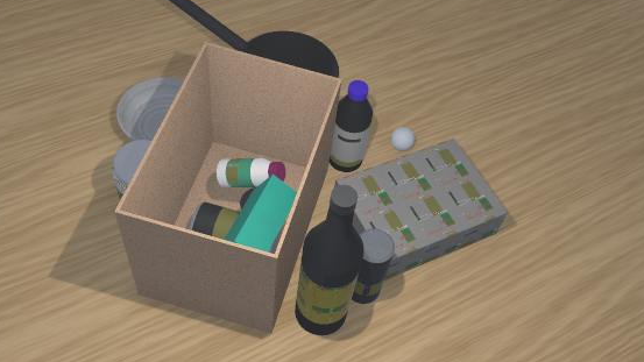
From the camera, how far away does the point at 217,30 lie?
1198 mm

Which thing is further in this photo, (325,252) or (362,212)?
(362,212)

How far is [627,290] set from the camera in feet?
3.585

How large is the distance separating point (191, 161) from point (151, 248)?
23.1 cm

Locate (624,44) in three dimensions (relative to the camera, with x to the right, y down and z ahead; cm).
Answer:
(60.7, -27.2, 142.3)

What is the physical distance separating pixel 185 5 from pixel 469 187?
0.558m

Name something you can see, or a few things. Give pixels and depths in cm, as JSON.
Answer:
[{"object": "block", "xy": [262, 214], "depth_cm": 91.5}, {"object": "bottle", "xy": [330, 267], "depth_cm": 84.8}]

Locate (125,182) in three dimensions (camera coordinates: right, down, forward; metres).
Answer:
(-0.277, 0.002, 1.009)

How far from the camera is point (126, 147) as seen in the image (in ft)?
3.404

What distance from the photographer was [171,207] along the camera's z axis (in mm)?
1050

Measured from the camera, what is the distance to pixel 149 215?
3.145ft

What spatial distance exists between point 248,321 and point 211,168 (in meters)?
0.284

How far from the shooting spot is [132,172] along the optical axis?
1.013 metres

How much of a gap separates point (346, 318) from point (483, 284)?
223 mm

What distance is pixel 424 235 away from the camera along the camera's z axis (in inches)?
41.00

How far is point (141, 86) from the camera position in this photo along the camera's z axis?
1.198m
